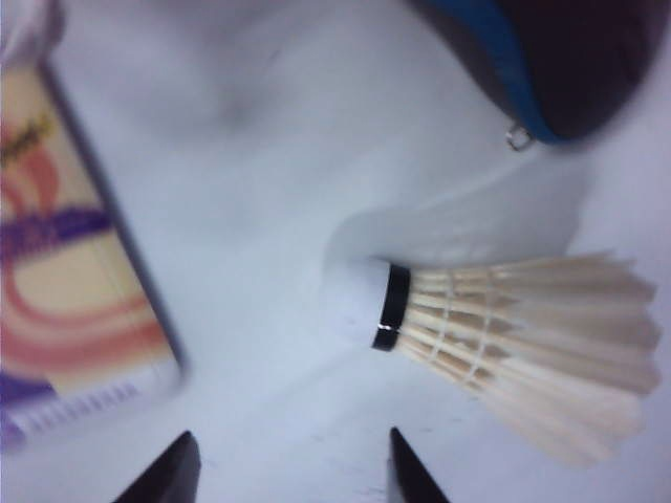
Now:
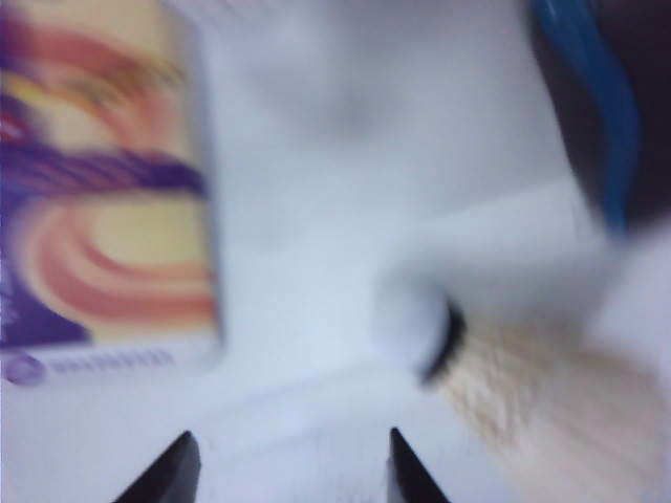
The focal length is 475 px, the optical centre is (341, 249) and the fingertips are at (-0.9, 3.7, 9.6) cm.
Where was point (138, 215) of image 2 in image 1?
[53, 268]
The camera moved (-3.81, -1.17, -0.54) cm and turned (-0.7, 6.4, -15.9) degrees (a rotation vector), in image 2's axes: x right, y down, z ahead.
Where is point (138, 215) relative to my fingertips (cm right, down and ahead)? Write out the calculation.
Same point in image 1: (53, 268)
Lens distortion: small
With the camera's turn undone = (53, 268) rotated by (0.7, -6.4, 15.9) degrees = (-17, 170)
Parallax in x = -17 - 138 = -155 px
Pixels from centre = -17 - 341 = -358 px
Depth = (focal length * move right - pixels from centre * move ahead) / parallax = (475 * (-3.81) - (-358) * (-0.54)) / (-155) = (-1809.75 - 193.32) / (-155) = -2003.07 / (-155) = 12.9 cm
Right of the camera = (x - centre x) * depth / focal length = (138 - 341) * 12.9 / 475 = -5.5 cm
Down from the camera = (y - centre y) * depth / focal length = (215 - 249) * 12.9 / 475 = -0.9 cm
Offset = (right, down, depth) - fingertips = (-5.5, -0.9, 12.9) - (-0.9, 3.7, 9.6) = (-4.6, -4.6, 3.3) cm
Between the fingers? no
